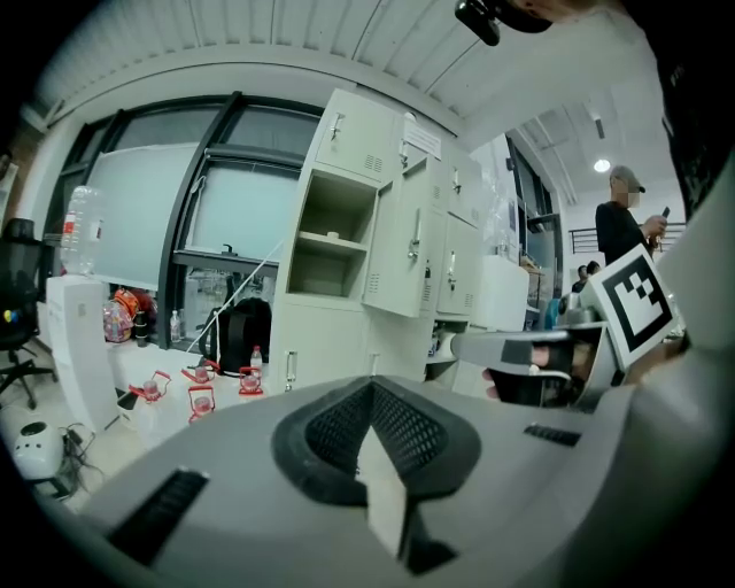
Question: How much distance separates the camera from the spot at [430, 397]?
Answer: 79 millimetres

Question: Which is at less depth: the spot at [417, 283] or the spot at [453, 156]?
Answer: the spot at [417, 283]

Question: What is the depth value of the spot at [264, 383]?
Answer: 787 millimetres

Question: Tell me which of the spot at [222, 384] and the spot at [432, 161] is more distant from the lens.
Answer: the spot at [222, 384]

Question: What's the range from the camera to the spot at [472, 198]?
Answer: 762 millimetres

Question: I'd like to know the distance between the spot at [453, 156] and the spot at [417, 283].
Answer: 835 millimetres

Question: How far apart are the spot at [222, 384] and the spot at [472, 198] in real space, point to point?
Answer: 1596 millimetres

